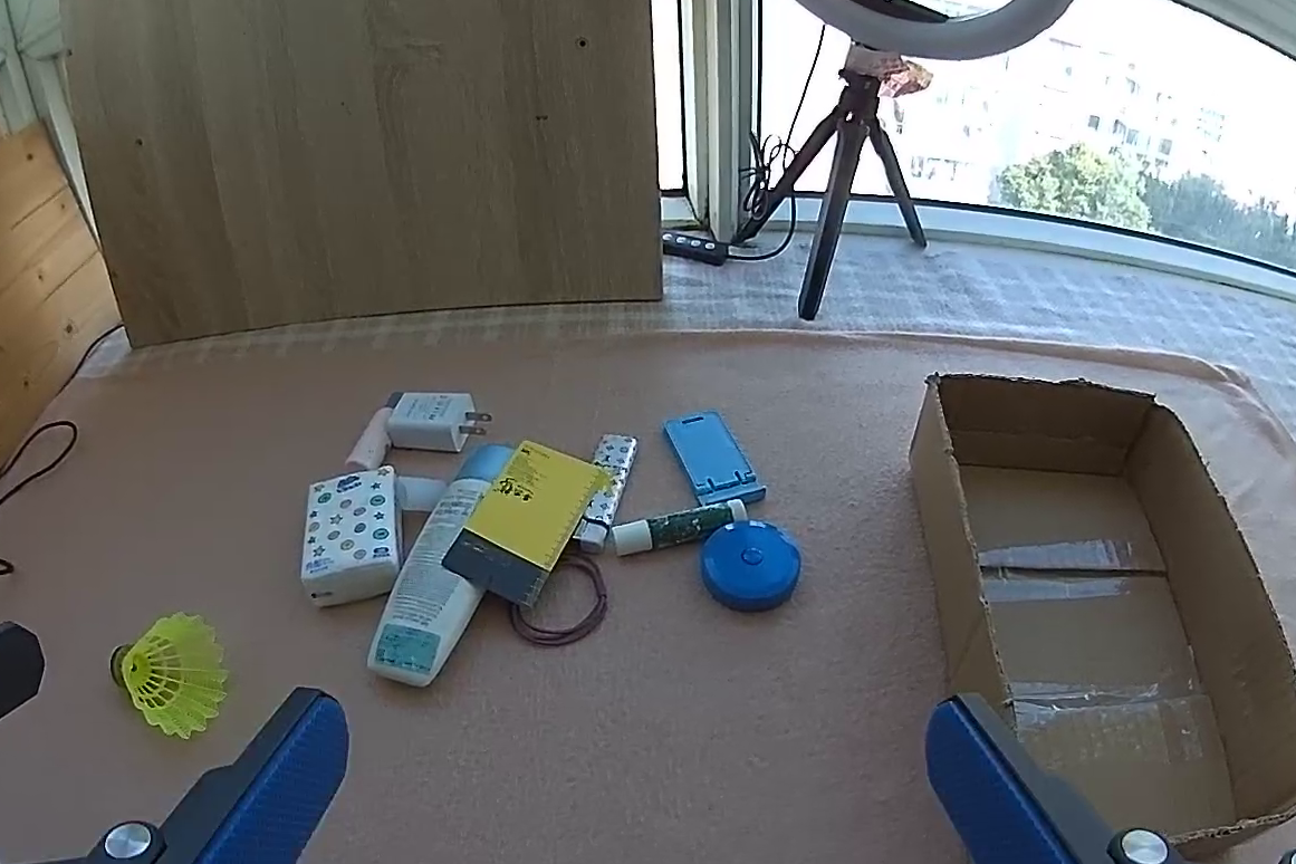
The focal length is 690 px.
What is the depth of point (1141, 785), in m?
0.236
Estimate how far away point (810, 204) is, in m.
0.605
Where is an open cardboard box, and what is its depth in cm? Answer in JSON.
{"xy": [1190, 493], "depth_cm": 29.7}
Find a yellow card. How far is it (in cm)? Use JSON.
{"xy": [534, 521], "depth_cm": 35.1}
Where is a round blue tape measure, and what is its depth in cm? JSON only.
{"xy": [751, 566], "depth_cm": 33.2}
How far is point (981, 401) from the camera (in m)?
0.350
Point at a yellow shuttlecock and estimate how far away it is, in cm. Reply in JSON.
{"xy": [176, 674], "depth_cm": 31.0}
